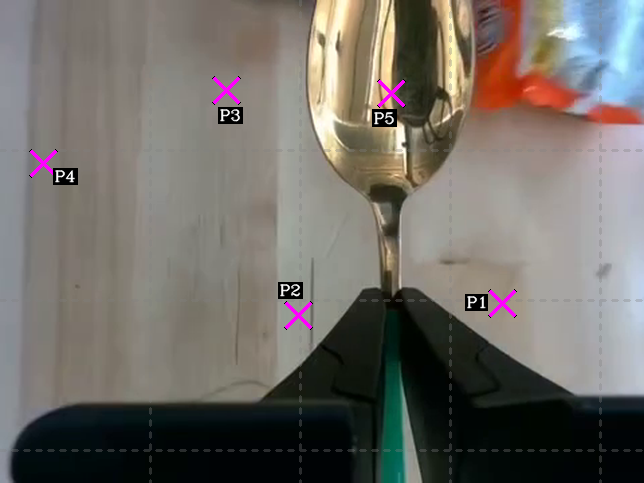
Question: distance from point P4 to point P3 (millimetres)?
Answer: 60

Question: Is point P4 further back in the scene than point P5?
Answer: Yes.

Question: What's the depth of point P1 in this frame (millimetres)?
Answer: 152

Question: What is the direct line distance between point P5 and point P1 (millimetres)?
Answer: 92

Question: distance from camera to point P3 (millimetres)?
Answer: 150

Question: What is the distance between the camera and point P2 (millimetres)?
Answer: 143

